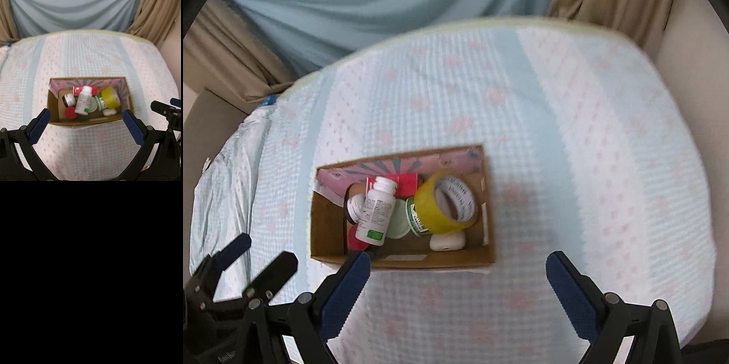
Prompt: What's the camera depth reading for the white bottle at pixel x=83, y=102 in inches?
Response: 11.5

Prompt: What's the camera depth reading for the pale green lid at pixel x=92, y=106 in inches?
Response: 13.1

Prompt: What's the camera depth reading for the red lid at pixel x=70, y=113 in inches?
Response: 12.4

Prompt: What's the camera depth reading for point x=94, y=134 in inches?
Response: 12.1

Prompt: What's the camera depth reading for the red carton at pixel x=95, y=89 in inches?
Response: 14.2

Prompt: What's the camera depth reading for the cardboard box at pixel x=53, y=105 in inches?
Response: 11.9

